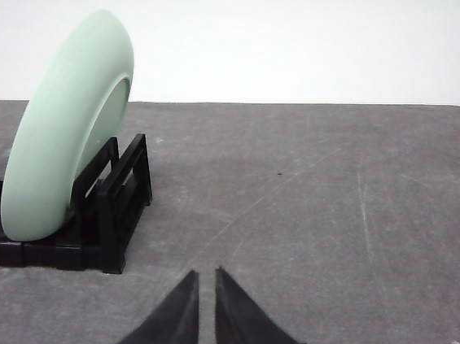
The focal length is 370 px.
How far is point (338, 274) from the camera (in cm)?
30.3
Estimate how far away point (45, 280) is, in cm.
29.9
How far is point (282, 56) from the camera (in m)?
0.657
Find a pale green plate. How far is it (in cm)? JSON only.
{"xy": [75, 110], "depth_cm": 23.1}
